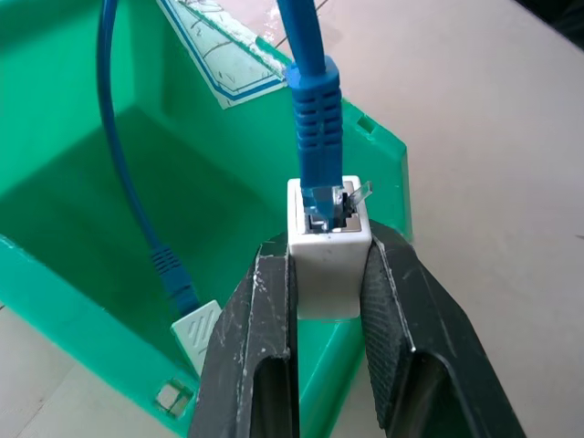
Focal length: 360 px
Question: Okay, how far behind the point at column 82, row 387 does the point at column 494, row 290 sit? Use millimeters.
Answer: 87

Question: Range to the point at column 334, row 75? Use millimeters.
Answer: 69

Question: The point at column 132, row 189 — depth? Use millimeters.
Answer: 170

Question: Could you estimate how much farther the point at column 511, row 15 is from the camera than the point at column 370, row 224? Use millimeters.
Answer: 309

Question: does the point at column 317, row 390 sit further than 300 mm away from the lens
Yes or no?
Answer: No

